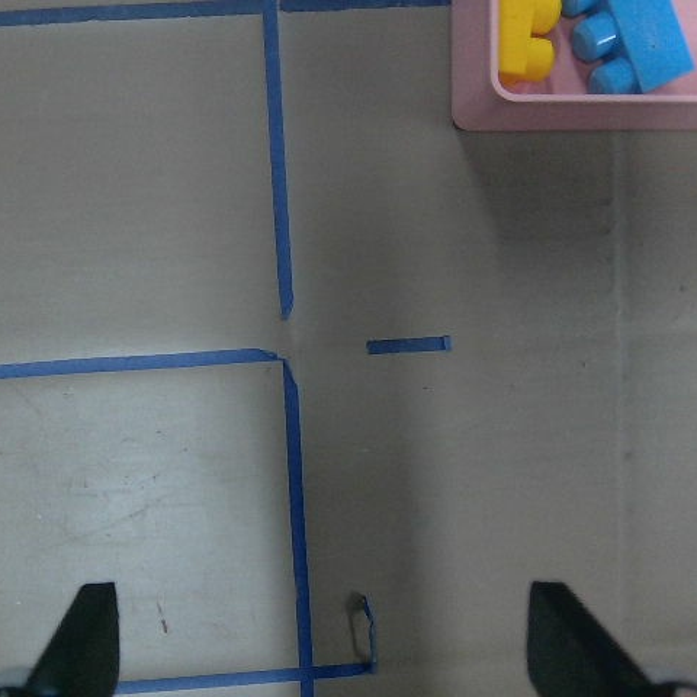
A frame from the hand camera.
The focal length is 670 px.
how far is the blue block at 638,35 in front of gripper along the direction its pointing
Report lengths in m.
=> approximately 0.302 metres
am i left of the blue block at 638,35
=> yes
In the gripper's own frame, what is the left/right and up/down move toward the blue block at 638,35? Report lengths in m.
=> right: 0.219 metres and up: 0.229 metres
